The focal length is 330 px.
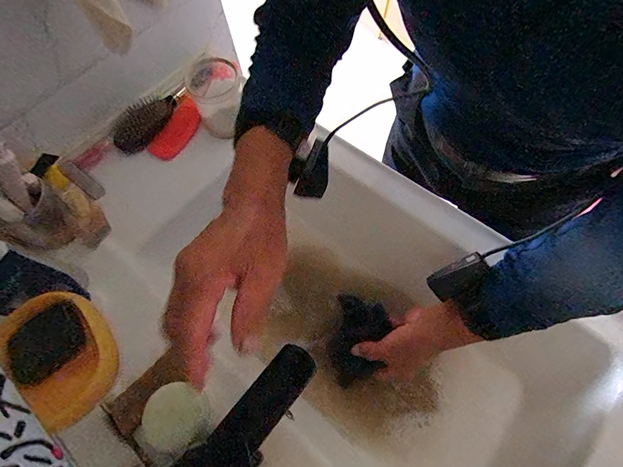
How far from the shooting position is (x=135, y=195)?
522 millimetres

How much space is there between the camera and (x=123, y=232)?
497 millimetres

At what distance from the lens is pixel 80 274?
458 millimetres

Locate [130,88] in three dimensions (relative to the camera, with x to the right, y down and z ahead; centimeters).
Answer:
(-30.4, -24.4, 54.6)

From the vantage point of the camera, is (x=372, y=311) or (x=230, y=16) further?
(x=230, y=16)

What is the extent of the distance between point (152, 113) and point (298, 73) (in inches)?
13.70

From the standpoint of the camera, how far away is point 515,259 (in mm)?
365

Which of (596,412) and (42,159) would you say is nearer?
(596,412)

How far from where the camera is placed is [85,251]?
477 millimetres

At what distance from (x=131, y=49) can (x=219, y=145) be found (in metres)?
0.191

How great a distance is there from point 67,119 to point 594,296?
0.709 m

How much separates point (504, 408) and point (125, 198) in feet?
2.113

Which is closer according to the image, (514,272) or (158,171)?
(514,272)

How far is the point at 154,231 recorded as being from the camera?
1.650 ft

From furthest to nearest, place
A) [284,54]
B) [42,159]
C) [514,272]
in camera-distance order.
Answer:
[42,159] > [514,272] > [284,54]

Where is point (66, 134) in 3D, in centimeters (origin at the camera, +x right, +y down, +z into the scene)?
(-38.1, -15.4, 50.6)

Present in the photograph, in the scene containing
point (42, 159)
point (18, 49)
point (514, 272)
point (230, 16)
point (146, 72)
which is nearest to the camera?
point (514, 272)

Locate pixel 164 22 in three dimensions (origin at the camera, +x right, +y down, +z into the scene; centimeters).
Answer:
(-23.8, -34.4, 52.9)

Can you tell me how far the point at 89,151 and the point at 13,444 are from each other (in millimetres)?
539

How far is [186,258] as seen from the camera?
247 millimetres

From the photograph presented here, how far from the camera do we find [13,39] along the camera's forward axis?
0.392m

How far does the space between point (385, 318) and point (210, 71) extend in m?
0.481

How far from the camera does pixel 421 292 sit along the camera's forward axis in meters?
0.512
